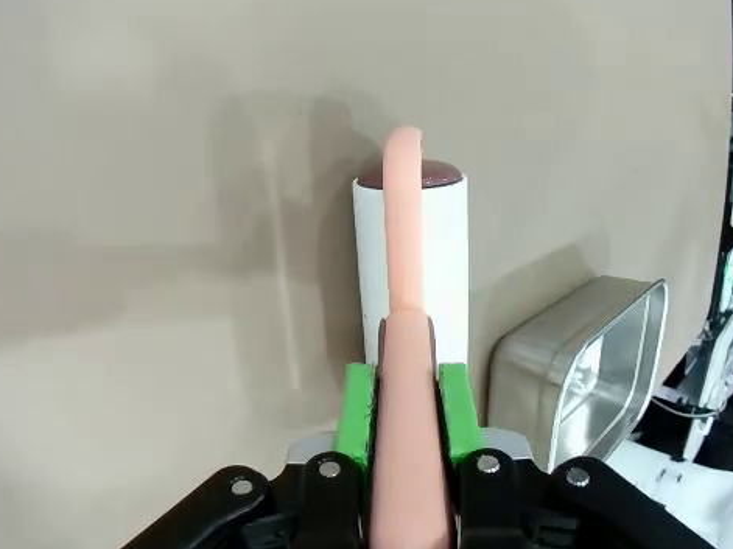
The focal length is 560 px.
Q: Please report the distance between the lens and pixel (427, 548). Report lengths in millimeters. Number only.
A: 98
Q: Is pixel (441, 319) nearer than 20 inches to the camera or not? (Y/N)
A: Y
